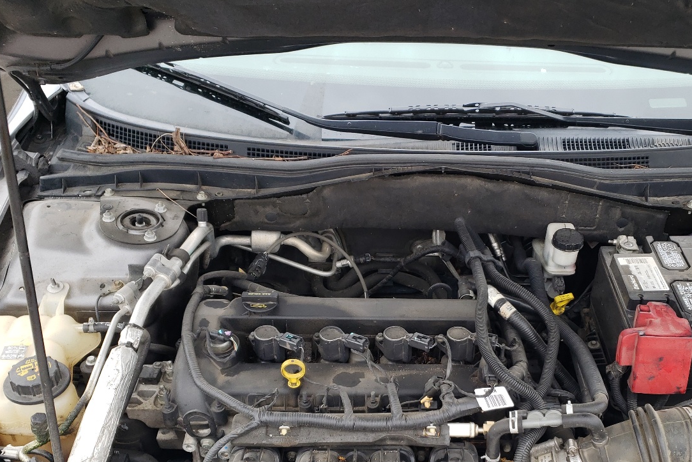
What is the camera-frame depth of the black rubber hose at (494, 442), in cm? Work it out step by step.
Edges: (506, 417), (488, 461)
Real size across the line of sight ≈ 6.4 cm
Size in pixels = √((506 - 488)² + (461 - 417)²) = 48 px
Focal length ≈ 770 px
Distance = focal length · real size / size in pixels = 770 · 6.4 / 48 = 102.7 cm
